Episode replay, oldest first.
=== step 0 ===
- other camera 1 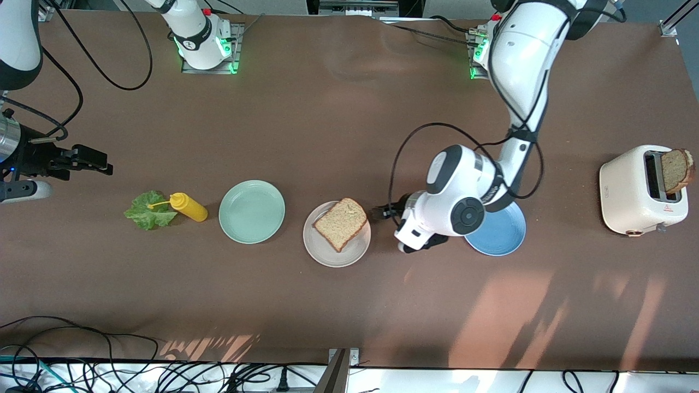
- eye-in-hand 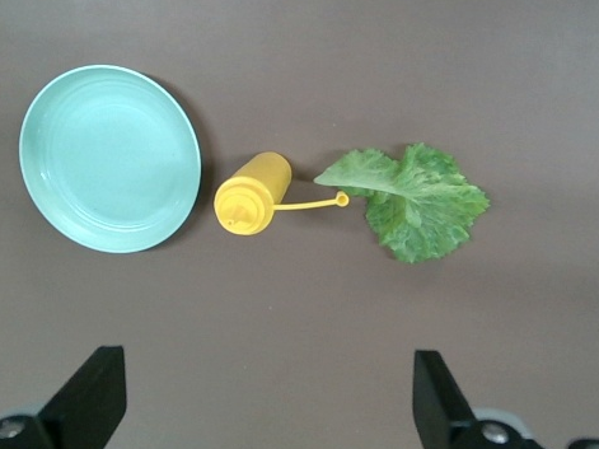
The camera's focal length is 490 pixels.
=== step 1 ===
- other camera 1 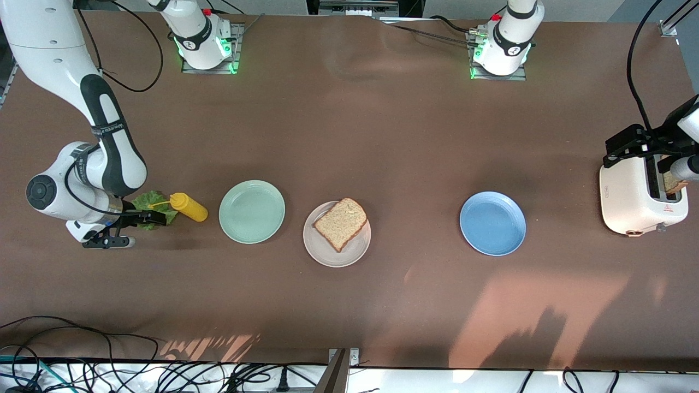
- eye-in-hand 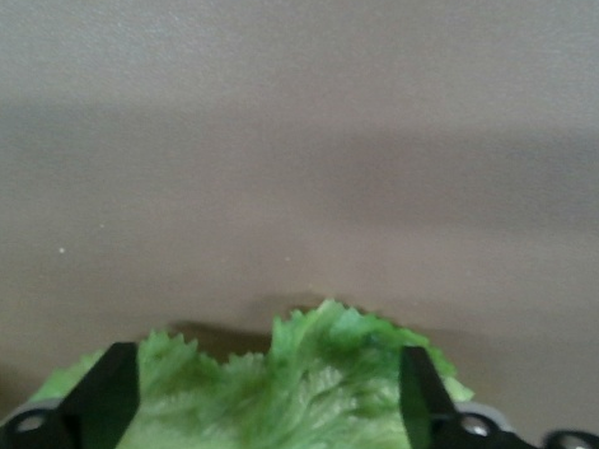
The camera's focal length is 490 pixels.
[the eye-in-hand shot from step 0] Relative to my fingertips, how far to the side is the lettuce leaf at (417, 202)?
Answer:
right 12.6 cm
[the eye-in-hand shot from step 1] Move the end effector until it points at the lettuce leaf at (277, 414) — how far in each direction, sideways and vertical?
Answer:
right 0.2 cm and down 1.0 cm
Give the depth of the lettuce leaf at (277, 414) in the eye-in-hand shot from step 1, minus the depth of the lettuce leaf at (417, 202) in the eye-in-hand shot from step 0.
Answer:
-34.2 cm
